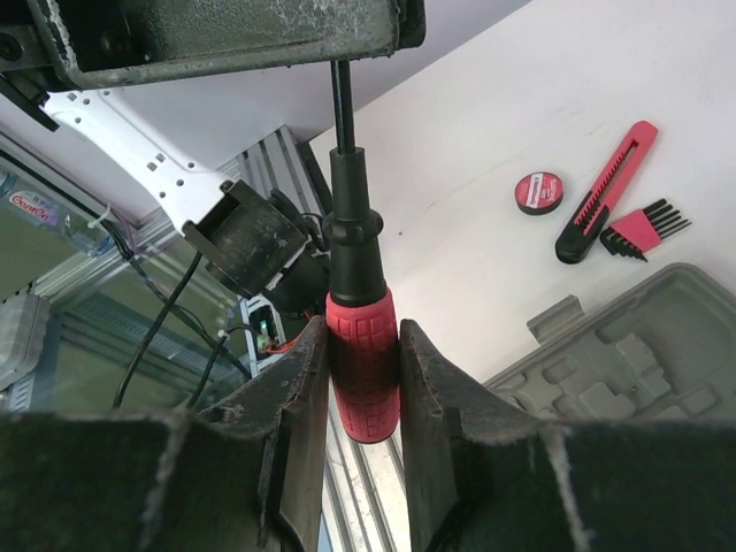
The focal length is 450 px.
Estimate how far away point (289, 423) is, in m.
0.069
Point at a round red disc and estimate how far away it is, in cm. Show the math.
Position in the image: (537, 192)
Endpoints: (515, 193), (562, 193)
Apparent size = 562 - 515 = 47 px
Actual size ≈ 4.1 cm
Distance = focal length × actual size / apparent size = 450 × 4.1 / 47 = 39.3 cm
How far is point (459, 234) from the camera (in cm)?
44.3
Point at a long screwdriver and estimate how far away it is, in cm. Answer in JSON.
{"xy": [361, 316], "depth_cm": 12.5}
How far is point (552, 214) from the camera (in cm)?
41.0
